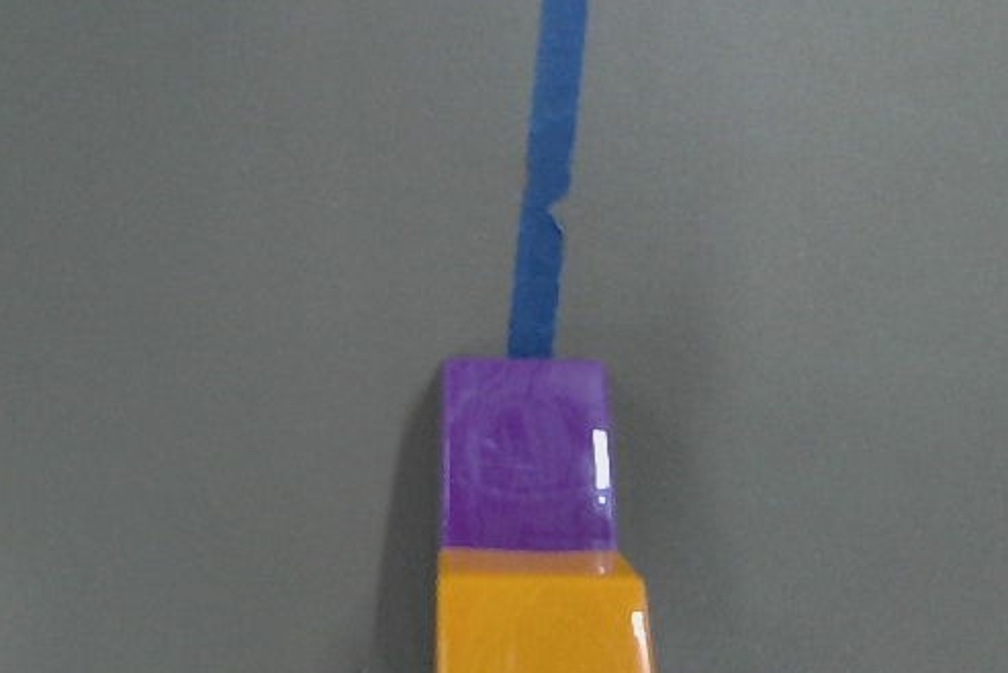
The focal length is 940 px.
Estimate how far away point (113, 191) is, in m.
0.202
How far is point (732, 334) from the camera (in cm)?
19.9
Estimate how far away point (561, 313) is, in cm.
20.0
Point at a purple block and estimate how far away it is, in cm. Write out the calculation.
Position in the image: (526, 438)
Endpoints: (444, 454), (608, 454)
Apparent size = 608 - 444 = 164 px
Real size ≈ 3.0 cm
Distance from the camera = focal length * real size / apparent size = 940 * 3.0 / 164 = 17.2 cm
